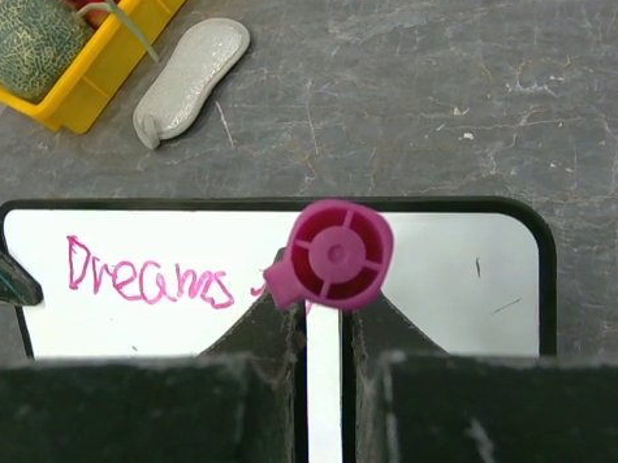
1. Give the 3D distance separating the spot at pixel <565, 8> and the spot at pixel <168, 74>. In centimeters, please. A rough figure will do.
38 cm.
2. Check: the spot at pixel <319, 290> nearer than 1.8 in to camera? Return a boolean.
False
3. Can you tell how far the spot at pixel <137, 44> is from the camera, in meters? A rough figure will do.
0.57 m.
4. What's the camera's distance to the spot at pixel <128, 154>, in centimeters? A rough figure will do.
53 cm.
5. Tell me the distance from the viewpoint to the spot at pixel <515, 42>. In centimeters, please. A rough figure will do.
38 cm.
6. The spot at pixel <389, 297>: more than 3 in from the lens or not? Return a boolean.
True
